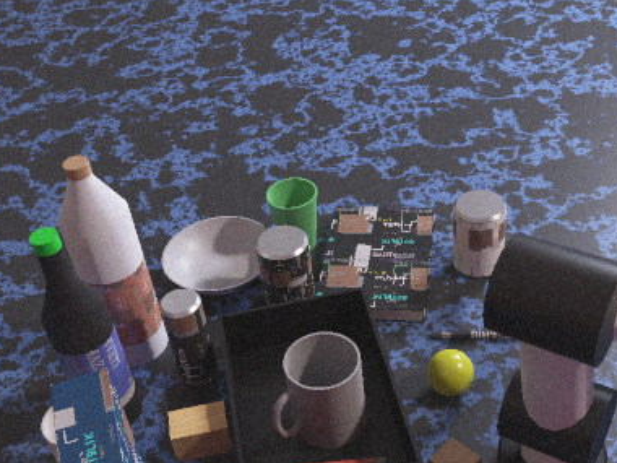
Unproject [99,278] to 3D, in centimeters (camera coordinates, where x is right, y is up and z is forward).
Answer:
(-26.2, -6.0, 110.3)

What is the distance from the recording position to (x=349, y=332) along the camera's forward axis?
1209 millimetres

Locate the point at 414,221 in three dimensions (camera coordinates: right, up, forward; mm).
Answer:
(165, 15, 1349)

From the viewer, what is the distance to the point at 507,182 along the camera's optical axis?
1440 millimetres

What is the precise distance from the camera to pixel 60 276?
97.8 centimetres

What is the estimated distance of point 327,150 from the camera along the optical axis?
1.57 meters

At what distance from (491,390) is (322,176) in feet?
1.78

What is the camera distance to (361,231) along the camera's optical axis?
134.5 cm

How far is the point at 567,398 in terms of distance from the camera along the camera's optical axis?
843 millimetres

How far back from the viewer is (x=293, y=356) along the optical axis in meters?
1.05

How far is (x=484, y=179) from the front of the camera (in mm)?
1453

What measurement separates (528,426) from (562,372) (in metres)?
0.13

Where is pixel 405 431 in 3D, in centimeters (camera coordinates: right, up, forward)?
(11.3, -23.3, 100.3)

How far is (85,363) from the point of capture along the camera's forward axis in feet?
3.39
